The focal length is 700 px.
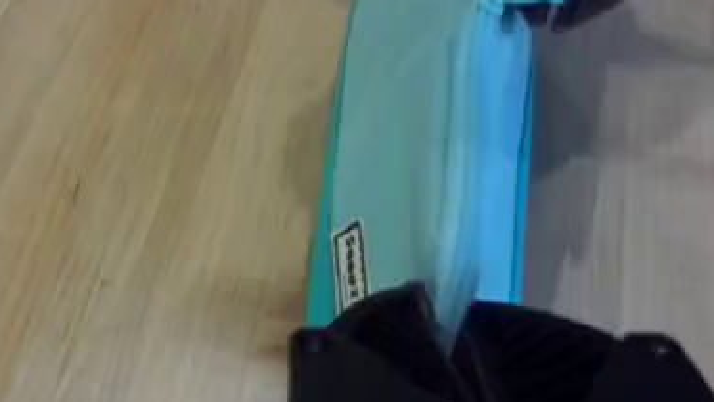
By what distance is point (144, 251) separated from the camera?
11.53 inches

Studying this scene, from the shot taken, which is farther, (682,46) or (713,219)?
(682,46)

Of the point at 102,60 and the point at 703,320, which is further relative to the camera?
the point at 102,60

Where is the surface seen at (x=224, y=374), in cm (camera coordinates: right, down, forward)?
(-5.2, 6.8, 26.8)

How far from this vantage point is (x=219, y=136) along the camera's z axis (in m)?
0.32

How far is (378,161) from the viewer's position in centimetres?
21.7

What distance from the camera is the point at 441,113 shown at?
20.6cm

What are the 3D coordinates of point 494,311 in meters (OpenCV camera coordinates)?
(0.031, 0.025, 0.161)

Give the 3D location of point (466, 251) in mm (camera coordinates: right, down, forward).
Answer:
(29, 14, 191)

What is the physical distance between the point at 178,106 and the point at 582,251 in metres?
0.19

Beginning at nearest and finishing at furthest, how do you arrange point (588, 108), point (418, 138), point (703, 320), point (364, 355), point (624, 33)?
point (364, 355)
point (418, 138)
point (703, 320)
point (588, 108)
point (624, 33)

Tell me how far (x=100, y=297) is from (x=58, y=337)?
0.02 meters

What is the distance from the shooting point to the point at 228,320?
0.914 feet

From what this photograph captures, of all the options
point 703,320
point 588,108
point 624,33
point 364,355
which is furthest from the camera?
point 624,33

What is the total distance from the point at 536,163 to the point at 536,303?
0.218 feet

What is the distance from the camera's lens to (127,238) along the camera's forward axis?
0.30 meters

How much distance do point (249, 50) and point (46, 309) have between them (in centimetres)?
15.8

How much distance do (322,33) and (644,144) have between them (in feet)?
0.52

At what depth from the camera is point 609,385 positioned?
12.6 centimetres

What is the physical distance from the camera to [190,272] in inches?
11.37

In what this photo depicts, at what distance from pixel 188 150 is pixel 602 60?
199mm

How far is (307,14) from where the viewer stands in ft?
1.19

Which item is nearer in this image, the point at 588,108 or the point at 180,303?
the point at 180,303
